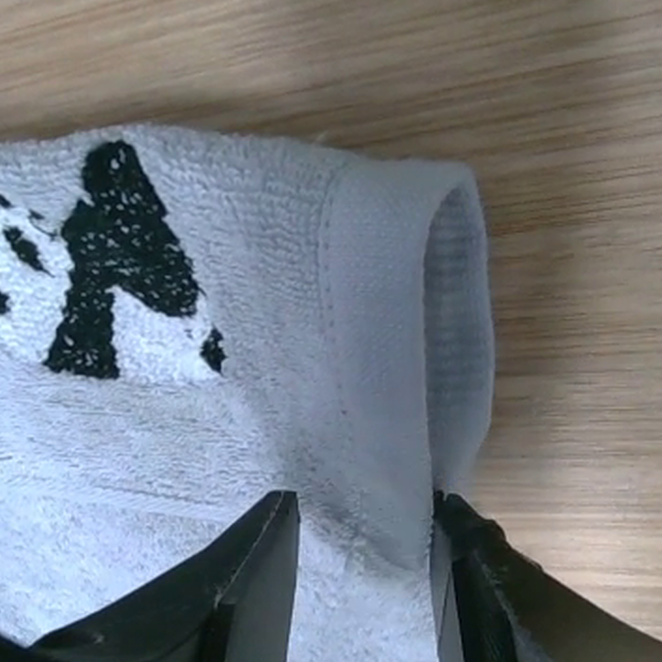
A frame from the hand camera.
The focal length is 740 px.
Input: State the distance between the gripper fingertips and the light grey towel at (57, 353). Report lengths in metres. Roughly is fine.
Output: 0.07
